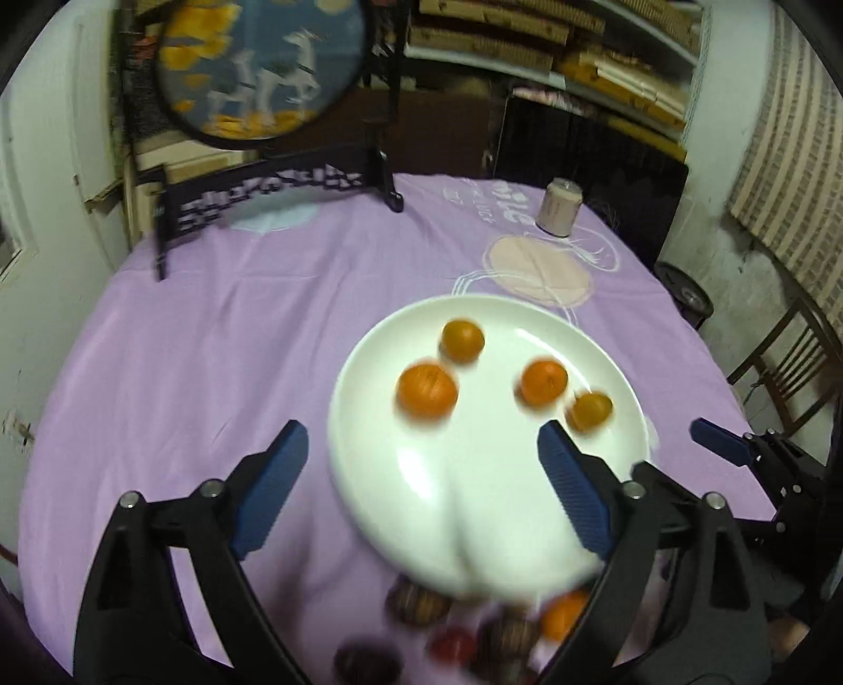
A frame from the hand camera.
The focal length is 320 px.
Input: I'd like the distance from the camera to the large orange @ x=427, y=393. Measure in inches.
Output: Approx. 8.8 inches
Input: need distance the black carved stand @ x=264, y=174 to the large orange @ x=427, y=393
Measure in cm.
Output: Approx. 40.1 centimetres
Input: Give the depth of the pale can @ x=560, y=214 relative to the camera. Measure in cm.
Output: Approx. 47.5 centimetres
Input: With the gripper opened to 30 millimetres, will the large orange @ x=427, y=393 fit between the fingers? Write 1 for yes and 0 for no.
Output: 0
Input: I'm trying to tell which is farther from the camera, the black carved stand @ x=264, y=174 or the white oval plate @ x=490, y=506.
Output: The black carved stand
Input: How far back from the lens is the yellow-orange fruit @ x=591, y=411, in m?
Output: Approx. 0.230 metres
